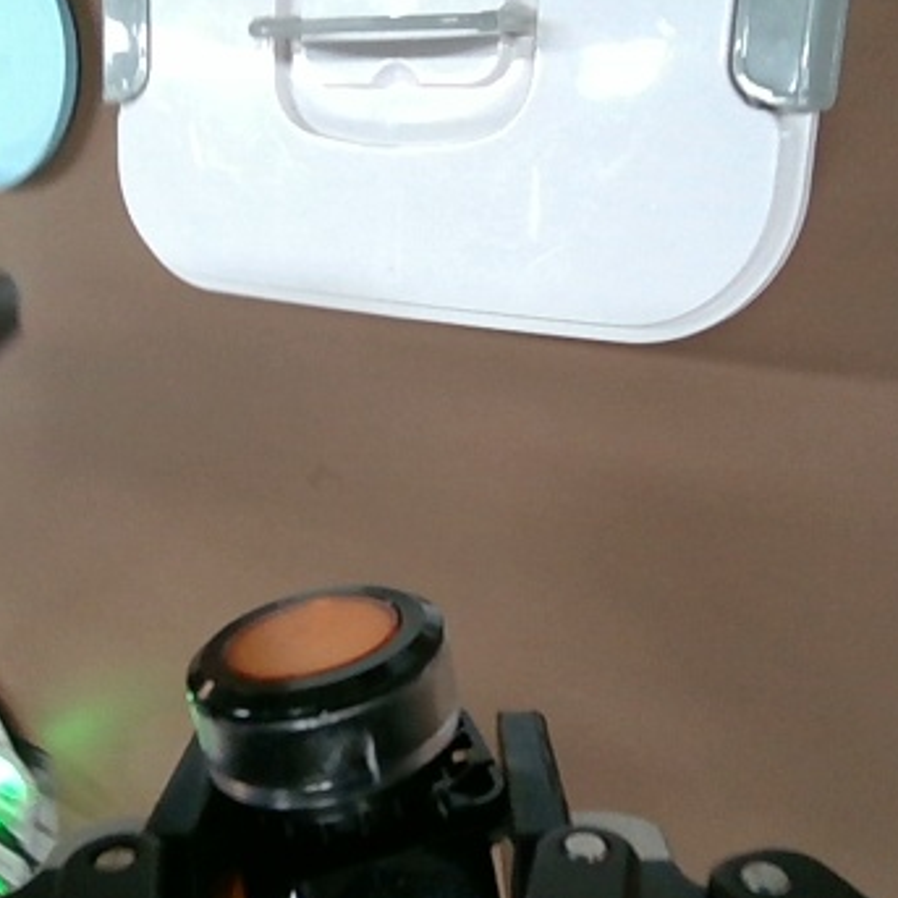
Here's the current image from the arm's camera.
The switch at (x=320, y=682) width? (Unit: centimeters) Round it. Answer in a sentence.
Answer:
The estimated width of the switch at (x=320, y=682) is 3 centimeters.
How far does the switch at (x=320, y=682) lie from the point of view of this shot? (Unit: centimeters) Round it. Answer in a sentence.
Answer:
The z-distance from the camera to the switch at (x=320, y=682) is 12 centimeters.
